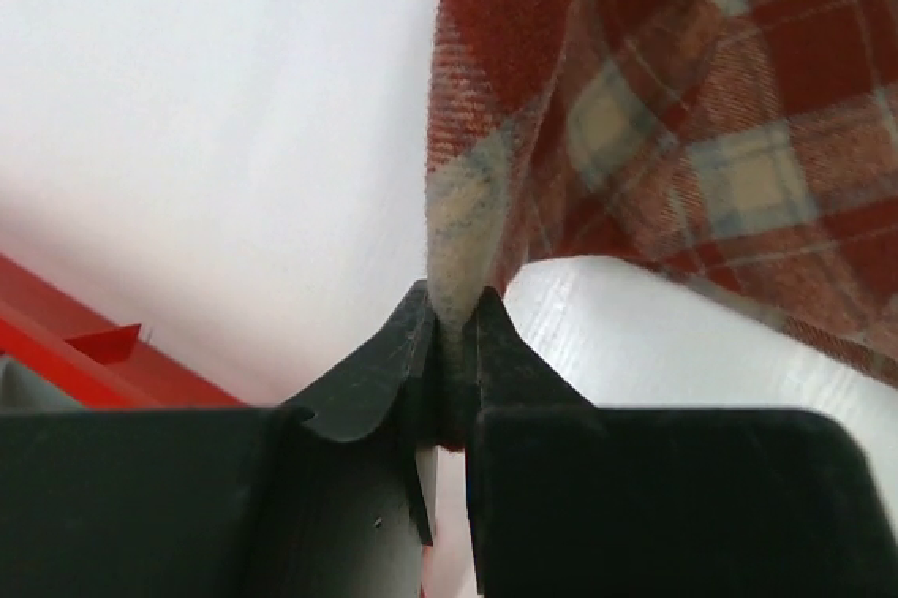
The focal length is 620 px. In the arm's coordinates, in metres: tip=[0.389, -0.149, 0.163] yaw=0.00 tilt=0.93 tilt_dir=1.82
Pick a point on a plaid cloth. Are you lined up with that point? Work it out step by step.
Plaid cloth: pixel (731, 76)
Spot straight below the gripper: (567, 263)
Gap right in the picture ≈ 0.071 m
Gap up in the picture ≈ 0.078 m
Picture right, in the arm's axes = (cos(yaw), sin(yaw)) = (cos(0.00), sin(0.00)) = (1.000, 0.000)
Picture up, in the arm's axes = (-sin(yaw), cos(yaw)) = (0.000, 1.000)
Move = gap right × picture right + gap up × picture up = 0.071 × (1.000, 0.000) + 0.078 × (0.000, 1.000) = (0.071, 0.078) m
Goal = tip + move = (0.389, -0.149) + (0.071, 0.078) = (0.460, -0.071) m
Length of the move = √(0.071² + 0.078²) = 0.105 m
Lined up (within 0.02 m)? 0.105 ≥ 0.02, so no
